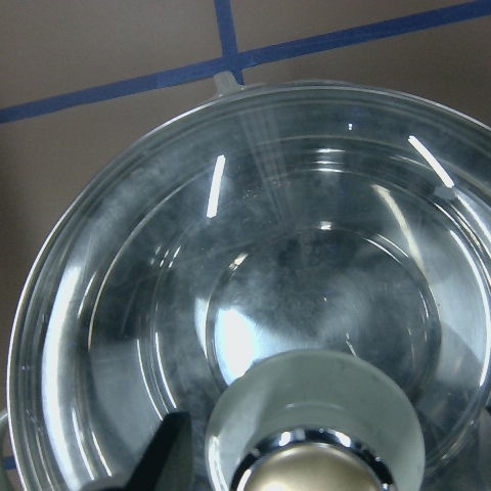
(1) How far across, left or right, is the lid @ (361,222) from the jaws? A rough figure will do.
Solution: 2 cm right.
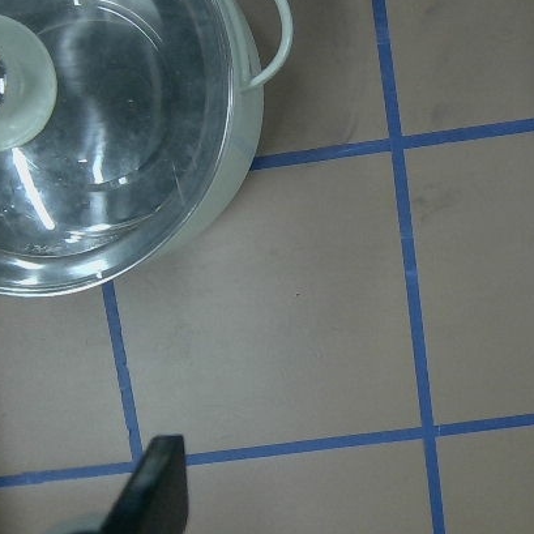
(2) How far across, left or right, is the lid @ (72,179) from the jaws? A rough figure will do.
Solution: 18 cm left.
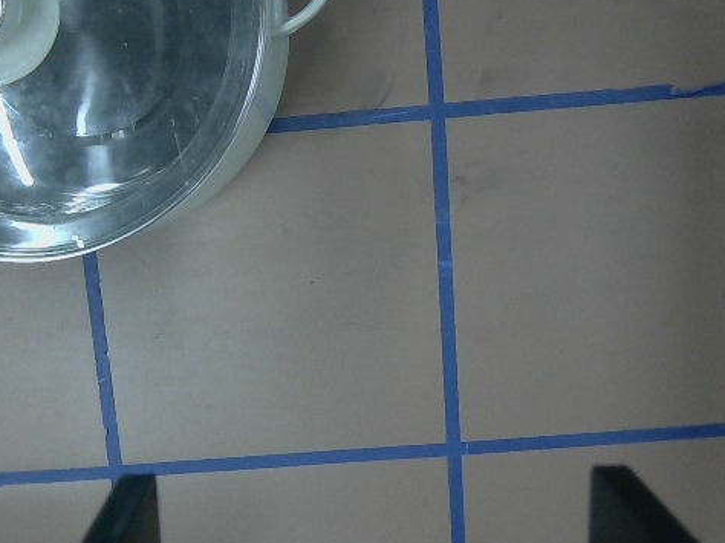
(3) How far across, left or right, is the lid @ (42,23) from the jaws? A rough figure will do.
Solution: 13 cm left.
